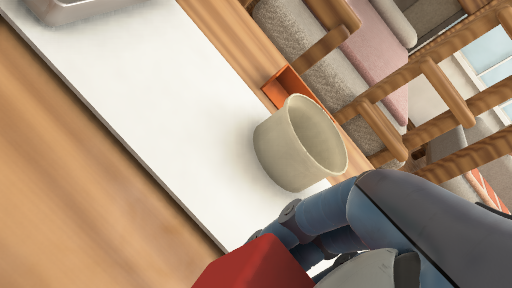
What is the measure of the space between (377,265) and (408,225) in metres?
0.013

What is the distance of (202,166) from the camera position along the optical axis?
0.352 meters

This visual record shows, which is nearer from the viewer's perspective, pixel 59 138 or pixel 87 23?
pixel 59 138

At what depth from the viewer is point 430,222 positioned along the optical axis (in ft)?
0.256

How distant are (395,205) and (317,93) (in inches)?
67.29

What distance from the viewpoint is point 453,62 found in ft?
12.088

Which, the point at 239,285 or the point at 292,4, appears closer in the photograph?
the point at 239,285

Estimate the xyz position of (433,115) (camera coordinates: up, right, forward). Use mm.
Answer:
(311, 1937, 3990)

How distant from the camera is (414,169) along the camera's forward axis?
11.747ft

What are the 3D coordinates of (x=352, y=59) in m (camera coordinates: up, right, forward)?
(0.439, 0.502, 1.900)

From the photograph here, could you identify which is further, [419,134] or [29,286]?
[419,134]

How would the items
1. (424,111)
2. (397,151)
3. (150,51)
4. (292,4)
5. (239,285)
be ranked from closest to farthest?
(239,285)
(150,51)
(397,151)
(292,4)
(424,111)

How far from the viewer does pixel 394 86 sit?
1.567m

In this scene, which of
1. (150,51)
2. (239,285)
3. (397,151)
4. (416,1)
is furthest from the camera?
(416,1)

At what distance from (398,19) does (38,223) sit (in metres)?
3.258

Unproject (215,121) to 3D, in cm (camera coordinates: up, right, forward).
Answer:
(2.5, -4.4, 40.2)

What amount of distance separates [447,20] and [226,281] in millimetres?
3829

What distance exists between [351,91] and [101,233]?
1.598 meters

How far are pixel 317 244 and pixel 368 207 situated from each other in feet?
0.197

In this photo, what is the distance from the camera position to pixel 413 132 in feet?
5.494

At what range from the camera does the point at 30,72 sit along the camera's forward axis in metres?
0.285

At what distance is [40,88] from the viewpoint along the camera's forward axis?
0.933 feet

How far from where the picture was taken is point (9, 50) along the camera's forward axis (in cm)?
28.2
